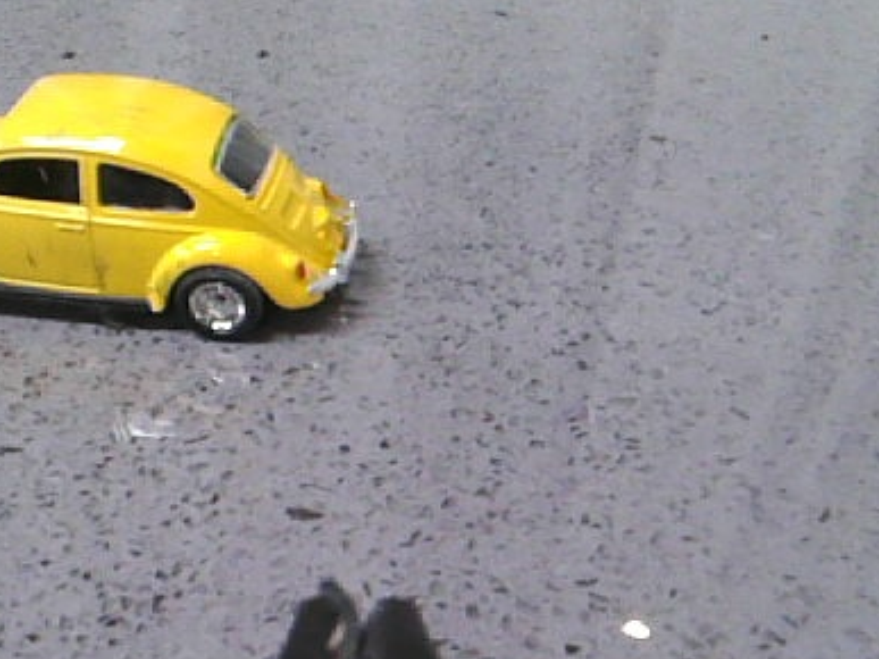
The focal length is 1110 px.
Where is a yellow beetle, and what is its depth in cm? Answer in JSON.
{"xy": [96, 201], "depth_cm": 22.1}
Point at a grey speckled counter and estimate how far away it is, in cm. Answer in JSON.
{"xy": [714, 305], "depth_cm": 24.8}
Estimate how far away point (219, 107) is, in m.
0.237
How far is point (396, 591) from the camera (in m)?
0.179
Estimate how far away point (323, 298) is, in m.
0.246
